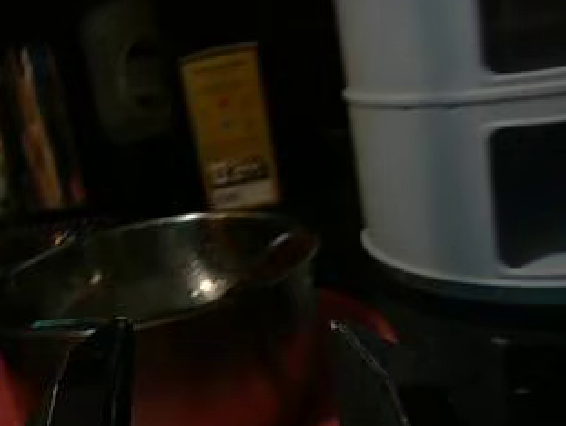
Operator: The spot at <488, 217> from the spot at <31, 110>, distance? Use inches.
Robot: 15.3 in
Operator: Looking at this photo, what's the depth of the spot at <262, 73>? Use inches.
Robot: 25.8 in
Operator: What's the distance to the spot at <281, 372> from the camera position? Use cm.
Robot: 29.4 cm
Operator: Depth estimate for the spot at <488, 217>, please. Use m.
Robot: 0.400 m
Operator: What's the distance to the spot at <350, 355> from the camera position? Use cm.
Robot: 10.5 cm
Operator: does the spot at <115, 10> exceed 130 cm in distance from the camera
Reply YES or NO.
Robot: NO
